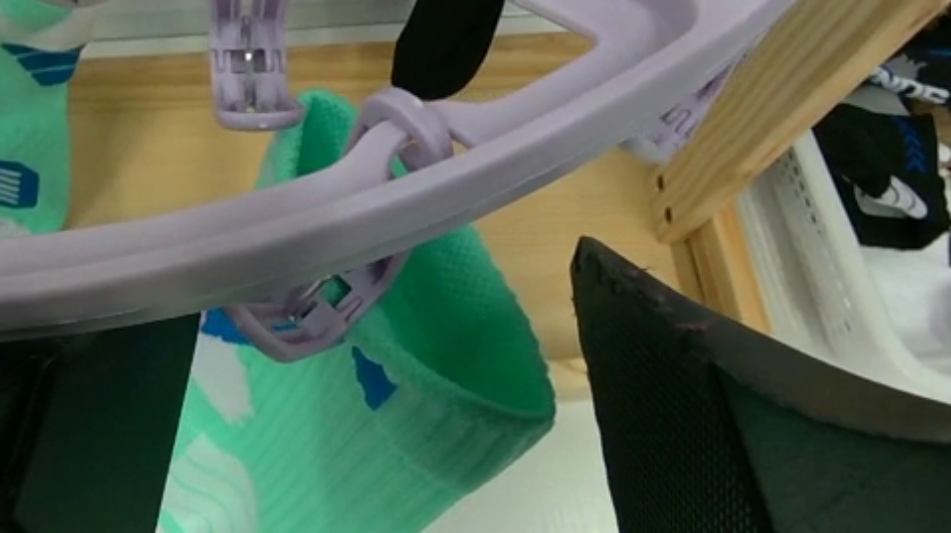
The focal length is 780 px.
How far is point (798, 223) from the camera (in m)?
0.494
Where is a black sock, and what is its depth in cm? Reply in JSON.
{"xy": [884, 158], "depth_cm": 46.3}
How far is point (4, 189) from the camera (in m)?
0.455
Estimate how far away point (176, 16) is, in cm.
60.4
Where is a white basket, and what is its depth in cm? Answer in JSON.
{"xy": [856, 327], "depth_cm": 42.5}
